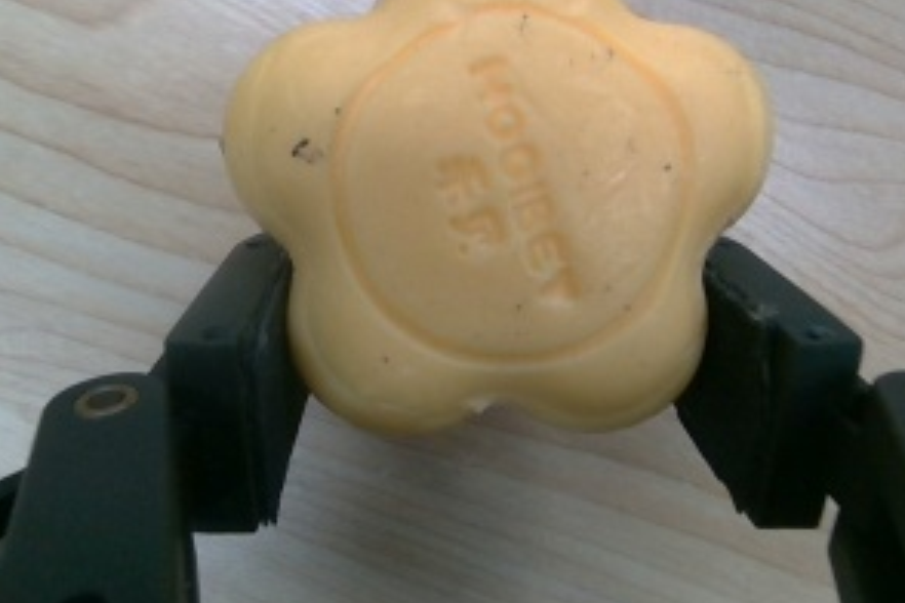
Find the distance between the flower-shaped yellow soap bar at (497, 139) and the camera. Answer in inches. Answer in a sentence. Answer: The distance from the camera to the flower-shaped yellow soap bar at (497, 139) is 2.5 in.
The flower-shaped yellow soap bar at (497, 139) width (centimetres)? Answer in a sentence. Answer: A grasp on the flower-shaped yellow soap bar at (497, 139) requires a jaw opening of about 5.7 cm.
